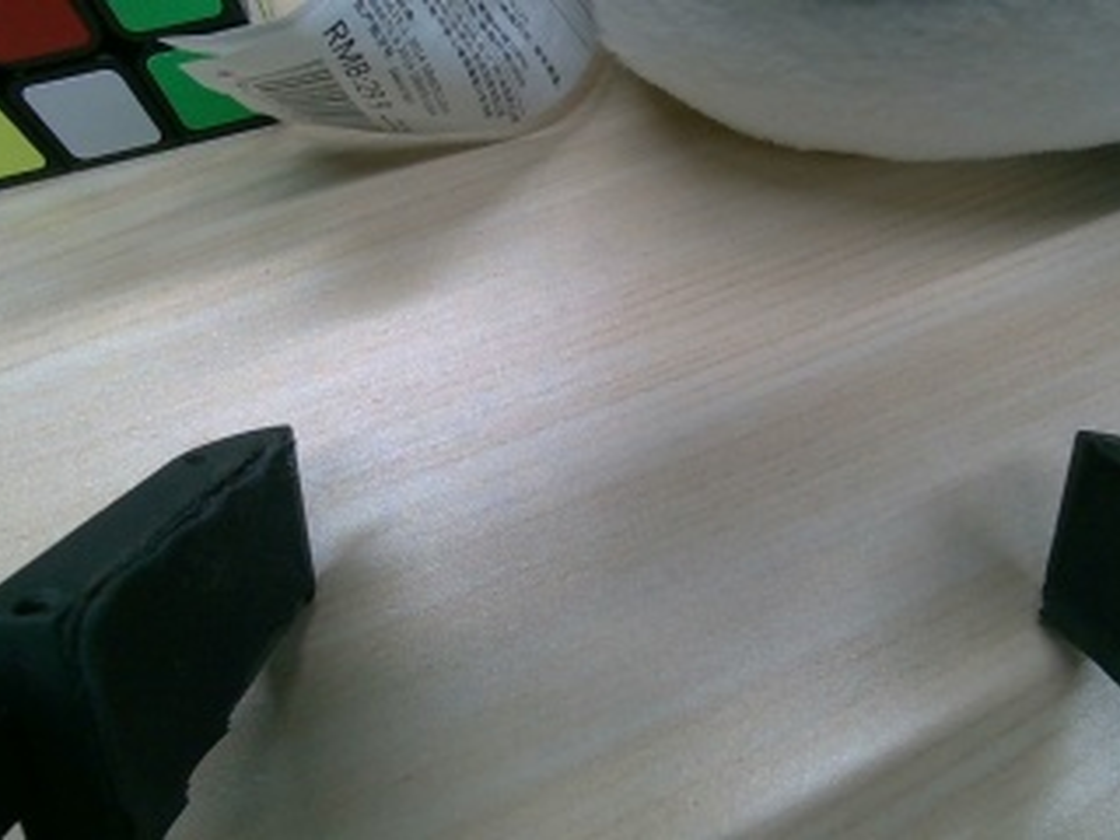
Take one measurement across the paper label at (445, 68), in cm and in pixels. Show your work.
Real size ≈ 6.0 cm
Edges: (187, 68), (586, 68)
Apparent size = 586 - 187 = 399 px
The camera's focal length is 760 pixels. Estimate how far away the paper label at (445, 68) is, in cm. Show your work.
Distance from the camera = focal length * real size / apparent size = 760 * 6.0 / 399 = 11.4 cm
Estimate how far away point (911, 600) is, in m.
0.096
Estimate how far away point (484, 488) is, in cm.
10.3
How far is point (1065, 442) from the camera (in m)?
0.106
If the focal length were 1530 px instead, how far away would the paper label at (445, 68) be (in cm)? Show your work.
Distance from the camera = focal length * real size / apparent size = 1530 * 6.0 / 399 = 23.0 cm
